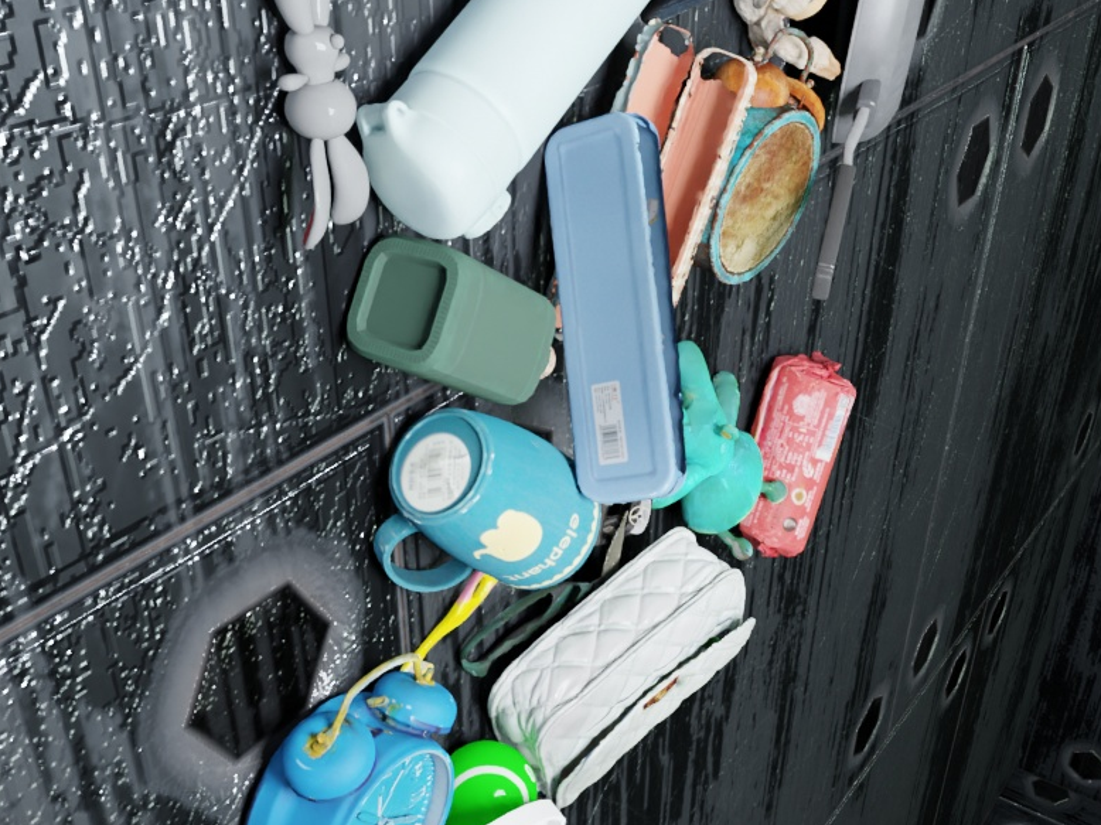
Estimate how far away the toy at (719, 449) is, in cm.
96.1
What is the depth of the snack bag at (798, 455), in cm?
107.4
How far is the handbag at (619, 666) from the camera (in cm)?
88.9
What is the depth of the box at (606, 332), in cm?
70.2
